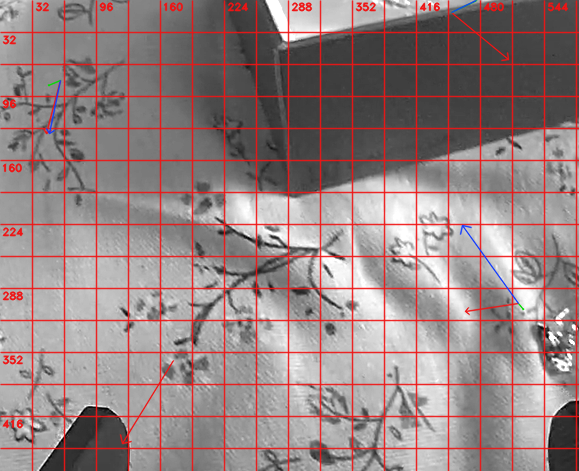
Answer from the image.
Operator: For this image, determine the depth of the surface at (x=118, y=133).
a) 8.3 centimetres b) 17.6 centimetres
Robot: b
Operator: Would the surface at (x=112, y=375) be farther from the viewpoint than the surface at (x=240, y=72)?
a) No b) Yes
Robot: a
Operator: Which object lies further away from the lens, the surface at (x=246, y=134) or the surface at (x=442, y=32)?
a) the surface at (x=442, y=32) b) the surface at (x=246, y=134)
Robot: b
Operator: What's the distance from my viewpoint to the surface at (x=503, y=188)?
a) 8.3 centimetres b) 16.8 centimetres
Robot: b
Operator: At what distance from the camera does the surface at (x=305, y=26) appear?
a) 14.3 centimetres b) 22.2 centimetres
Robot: a
